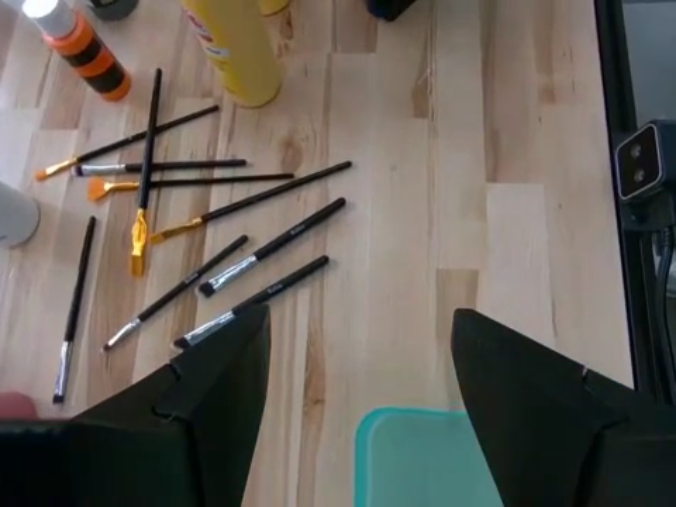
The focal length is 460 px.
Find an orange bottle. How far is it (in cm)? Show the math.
Location: (69, 35)
Edge pixels: (65, 59), (94, 30)
Apparent size = √((94 - 65)² + (59 - 30)²) = 41 px
Actual size ≈ 3.2 cm
Distance = focal length × actual size / apparent size = 460 × 3.2 / 41 = 35.9 cm
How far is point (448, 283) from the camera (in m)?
0.340
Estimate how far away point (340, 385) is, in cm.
33.0
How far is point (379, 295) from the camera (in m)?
0.344
